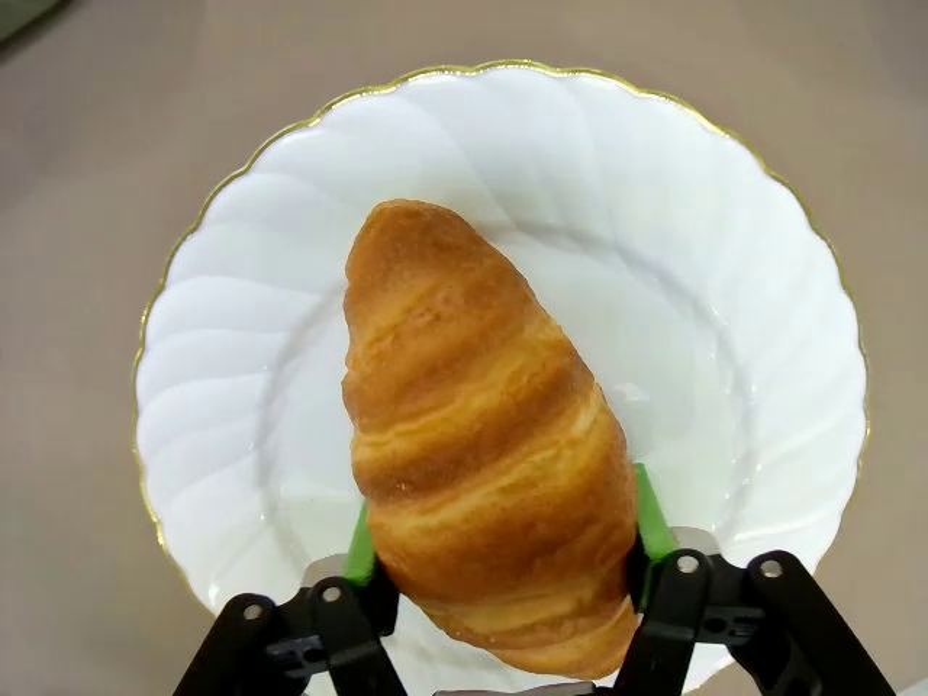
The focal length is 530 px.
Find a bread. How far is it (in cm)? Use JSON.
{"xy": [495, 477], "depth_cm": 10.4}
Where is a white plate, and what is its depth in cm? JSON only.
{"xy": [685, 271], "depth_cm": 12.2}
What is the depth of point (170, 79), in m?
0.121
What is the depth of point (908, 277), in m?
0.129
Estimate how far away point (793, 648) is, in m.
0.070
